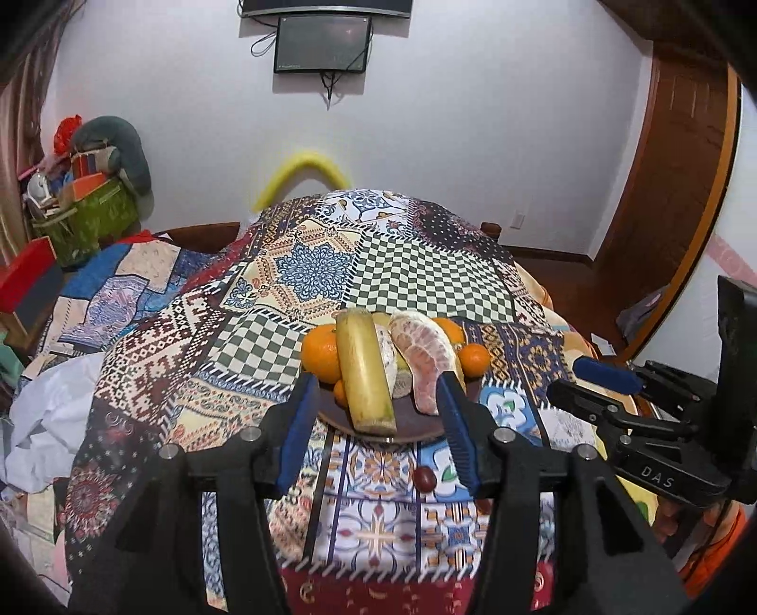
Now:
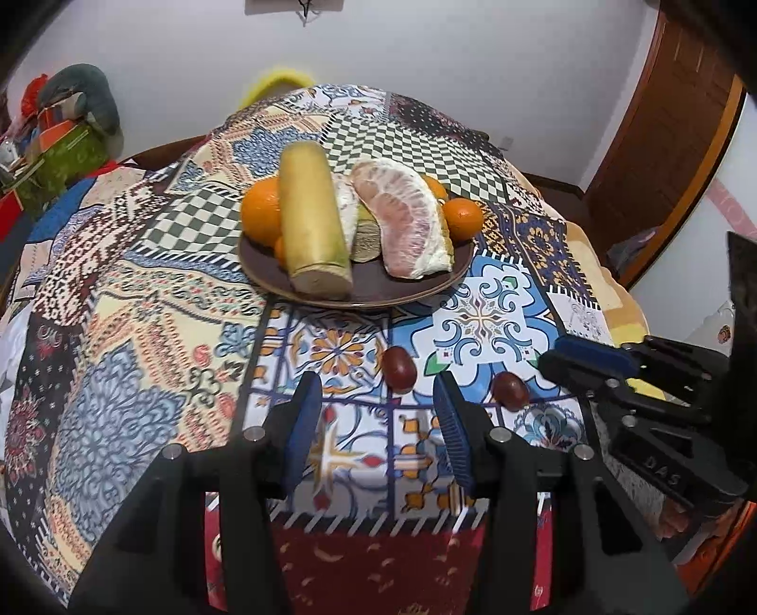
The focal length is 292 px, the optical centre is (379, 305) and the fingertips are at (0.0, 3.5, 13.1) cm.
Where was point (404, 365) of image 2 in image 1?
[428, 477]
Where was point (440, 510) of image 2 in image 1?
[449, 566]
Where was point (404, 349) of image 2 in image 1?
[428, 466]
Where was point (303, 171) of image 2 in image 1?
[360, 342]
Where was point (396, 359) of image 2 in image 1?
[423, 473]
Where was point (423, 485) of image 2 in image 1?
[438, 551]
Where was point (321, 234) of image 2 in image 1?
[376, 398]
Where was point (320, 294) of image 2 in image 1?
[372, 433]
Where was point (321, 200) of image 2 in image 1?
[376, 369]
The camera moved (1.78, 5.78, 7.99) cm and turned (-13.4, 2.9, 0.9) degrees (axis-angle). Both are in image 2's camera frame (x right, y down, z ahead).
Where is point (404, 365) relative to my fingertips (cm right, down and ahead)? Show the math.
Match in image 1: (428, 477)
Lens distortion: too large to triangulate
Estimated depth ≈ 16.1 cm
Right of the camera = (x - centre x) · depth / focal length = (404 - 379) · 16.1 / 292 = 1.4 cm
Down from the camera = (y - centre y) · depth / focal length = (365 - 305) · 16.1 / 292 = 3.3 cm
From the fingertips = (right, down, depth) - fingertips = (1.4, 3.3, 16.1) - (0.0, 3.5, 13.1) = (1.4, -0.2, 3.0) cm
Would the fingertips close on that exact spot? no
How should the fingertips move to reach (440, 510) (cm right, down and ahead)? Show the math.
Match in image 1: (449, 566)
Lens distortion: too large to triangulate
Estimated depth ≈ 11.5 cm
Right of the camera ≈ 3.0 cm
Down from the camera ≈ 10.1 cm
From the fingertips = (right, down, depth) - fingertips = (3.0, 10.1, 11.5) - (0.0, 3.5, 13.1) = (3.0, 6.6, -1.6) cm
Would the fingertips close on that exact spot? no
